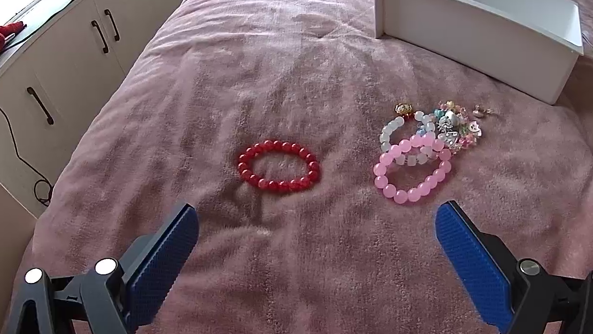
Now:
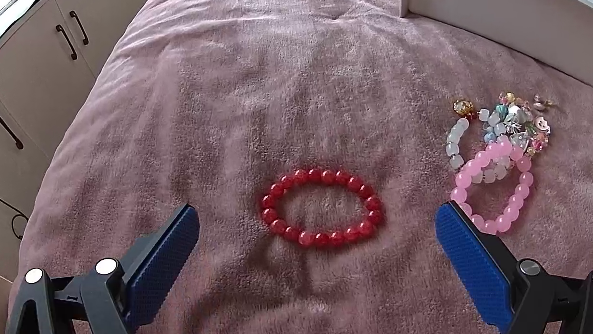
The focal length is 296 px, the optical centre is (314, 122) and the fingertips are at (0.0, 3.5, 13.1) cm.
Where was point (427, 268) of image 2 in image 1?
[342, 213]
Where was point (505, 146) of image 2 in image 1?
[427, 139]
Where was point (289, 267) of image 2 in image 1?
[249, 201]
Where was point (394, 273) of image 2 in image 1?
[318, 213]
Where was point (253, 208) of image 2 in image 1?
[232, 161]
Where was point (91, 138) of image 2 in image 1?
[126, 111]
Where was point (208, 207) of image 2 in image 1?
[203, 159]
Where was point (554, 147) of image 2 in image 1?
[483, 146]
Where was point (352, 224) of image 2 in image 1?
[295, 178]
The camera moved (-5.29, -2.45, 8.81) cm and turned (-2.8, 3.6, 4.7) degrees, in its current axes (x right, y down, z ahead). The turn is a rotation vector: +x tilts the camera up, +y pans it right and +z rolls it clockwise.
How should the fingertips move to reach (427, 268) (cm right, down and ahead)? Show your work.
Same point in image 1: (342, 213)
Lens distortion: too large to triangulate
Depth by eye ~ 15.3 cm
Right of the camera ~ 6.8 cm
Down from the camera ~ 8.7 cm
Offset = (right, down, depth) - fingertips = (6.8, 8.7, 15.3) - (0.0, 3.5, 13.1) = (6.8, 5.2, 2.2) cm
Would the fingertips close on that exact spot? no
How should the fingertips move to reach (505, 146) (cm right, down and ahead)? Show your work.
Same point in image 1: (427, 139)
Lens distortion: too large to triangulate
Depth by eye ~ 19.2 cm
Right of the camera ~ 14.6 cm
Down from the camera ~ 1.8 cm
Offset = (right, down, depth) - fingertips = (14.6, 1.8, 19.2) - (0.0, 3.5, 13.1) = (14.6, -1.7, 6.1) cm
Would the fingertips close on that exact spot? no
